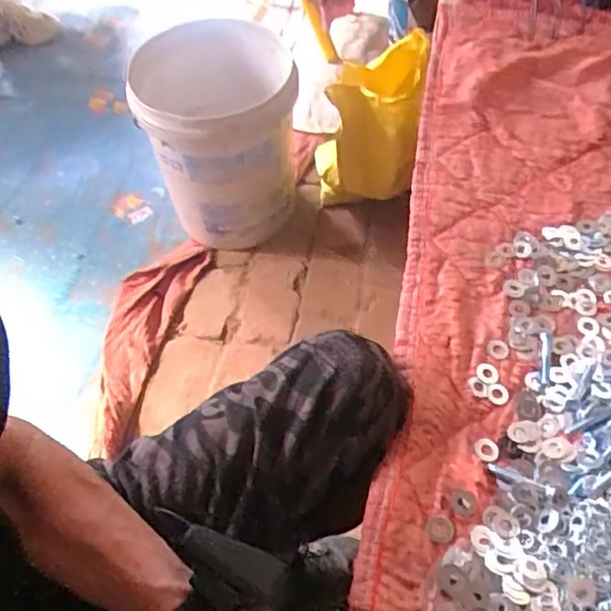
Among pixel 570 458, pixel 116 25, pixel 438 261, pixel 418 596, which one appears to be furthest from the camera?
pixel 116 25

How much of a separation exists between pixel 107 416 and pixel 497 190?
27.77 inches

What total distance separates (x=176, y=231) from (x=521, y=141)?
2.327 feet

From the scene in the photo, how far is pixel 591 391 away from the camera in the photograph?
554 millimetres

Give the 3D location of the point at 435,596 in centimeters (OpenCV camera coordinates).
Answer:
(10.1, 22.7, 47.1)

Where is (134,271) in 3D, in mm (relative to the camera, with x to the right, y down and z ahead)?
(-323, -65, 1135)

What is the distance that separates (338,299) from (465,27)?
0.501 meters

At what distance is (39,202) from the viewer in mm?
1198

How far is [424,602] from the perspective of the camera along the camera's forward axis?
468 mm

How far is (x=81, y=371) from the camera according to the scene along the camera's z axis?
3.465ft

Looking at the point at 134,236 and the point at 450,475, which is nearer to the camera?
the point at 450,475

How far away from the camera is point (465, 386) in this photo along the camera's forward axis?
570mm

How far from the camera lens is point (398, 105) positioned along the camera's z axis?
0.962 m

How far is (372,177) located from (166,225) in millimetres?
428

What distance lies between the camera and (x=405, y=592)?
1.550 feet

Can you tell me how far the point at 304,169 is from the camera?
1284mm

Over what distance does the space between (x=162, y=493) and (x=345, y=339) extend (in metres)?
0.203

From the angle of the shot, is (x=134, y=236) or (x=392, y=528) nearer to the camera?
(x=392, y=528)

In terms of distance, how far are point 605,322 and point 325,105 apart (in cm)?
85.9

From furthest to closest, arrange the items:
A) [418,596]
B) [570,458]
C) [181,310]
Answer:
1. [181,310]
2. [570,458]
3. [418,596]

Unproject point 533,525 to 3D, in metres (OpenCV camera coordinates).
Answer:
(0.187, 0.181, 0.497)

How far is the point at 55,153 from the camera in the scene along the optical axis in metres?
1.235

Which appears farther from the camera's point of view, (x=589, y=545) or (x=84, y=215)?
(x=84, y=215)
